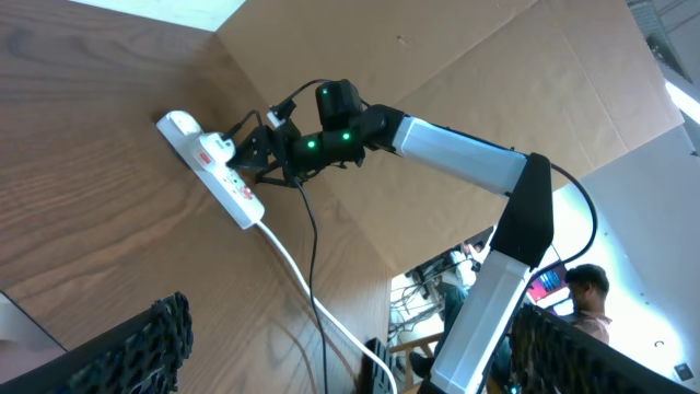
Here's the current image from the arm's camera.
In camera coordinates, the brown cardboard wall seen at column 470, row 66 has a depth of 32.7 inches.
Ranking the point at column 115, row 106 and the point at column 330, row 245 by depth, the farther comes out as the point at column 330, row 245.
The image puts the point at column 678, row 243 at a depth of 128.7 inches.
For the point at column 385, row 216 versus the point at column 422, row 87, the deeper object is the point at column 385, row 216.
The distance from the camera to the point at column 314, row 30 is 34.0 inches.
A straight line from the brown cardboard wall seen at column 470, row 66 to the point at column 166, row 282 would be 30.2 inches long.
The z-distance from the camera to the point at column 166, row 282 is 15.4 inches.
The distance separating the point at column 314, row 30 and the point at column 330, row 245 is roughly 20.6 inches.
